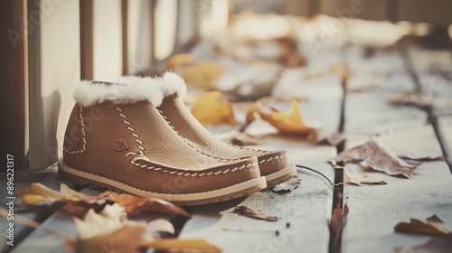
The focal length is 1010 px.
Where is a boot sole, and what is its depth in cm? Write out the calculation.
Location: (172, 198)
Endpoints: (60, 176), (262, 189)
Span in the image = sqrt((262 - 60)**2 + (189 - 176)**2) = 202 px
True span ~ 24.8 cm
Distance from the camera = focal length * true span / span in the image = 1010 * 24.8 / 202 = 124.0 cm
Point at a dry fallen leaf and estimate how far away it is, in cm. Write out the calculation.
Location: (95, 202)
Endpoints: (17, 193), (189, 215)
Span in the image = sqrt((189 - 17)**2 + (215 - 193)**2) = 173 px
True span ~ 20.9 cm
Distance from the camera = focal length * true span / span in the image = 1010 * 20.9 / 173 = 122.0 cm
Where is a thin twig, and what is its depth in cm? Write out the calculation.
Location: (316, 172)
Endpoints: (296, 164), (341, 183)
Span in the image = sqrt((341 - 296)**2 + (183 - 164)**2) = 49 px
True span ~ 6.6 cm
Distance from the camera = focal length * true span / span in the image = 1010 * 6.6 / 49 = 136.0 cm
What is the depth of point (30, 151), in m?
1.398
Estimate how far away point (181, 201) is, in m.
1.237
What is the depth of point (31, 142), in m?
1.390
